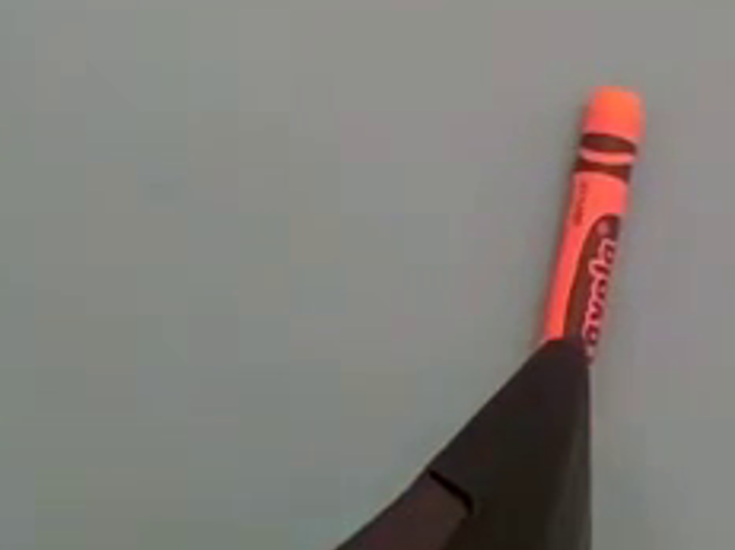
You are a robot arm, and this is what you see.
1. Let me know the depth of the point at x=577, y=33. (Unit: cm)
16.1 cm
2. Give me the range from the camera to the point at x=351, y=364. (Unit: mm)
154 mm
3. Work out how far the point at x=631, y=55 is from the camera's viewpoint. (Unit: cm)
16.1 cm
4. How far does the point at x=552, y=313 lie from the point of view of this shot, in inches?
5.9 in
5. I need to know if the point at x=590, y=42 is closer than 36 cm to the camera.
yes
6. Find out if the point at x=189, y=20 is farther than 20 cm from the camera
no
